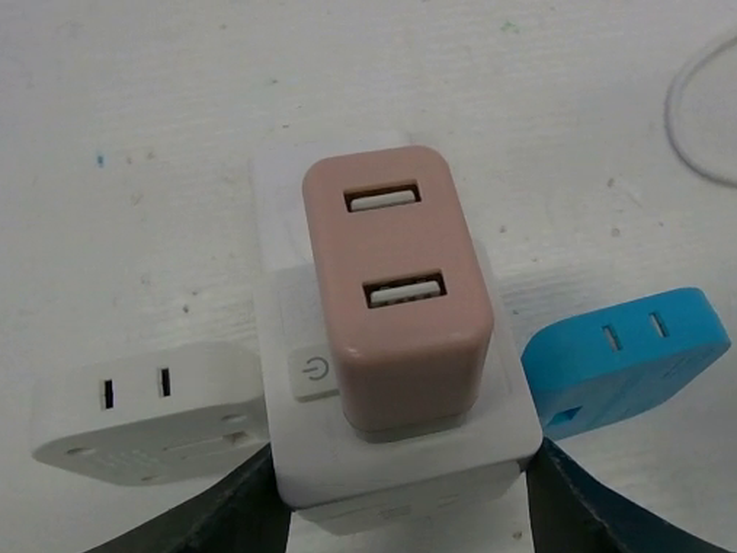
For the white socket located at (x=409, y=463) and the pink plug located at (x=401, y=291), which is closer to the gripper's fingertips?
white socket
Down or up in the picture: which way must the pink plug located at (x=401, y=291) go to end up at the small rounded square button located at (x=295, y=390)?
down
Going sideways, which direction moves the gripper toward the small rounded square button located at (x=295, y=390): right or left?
left
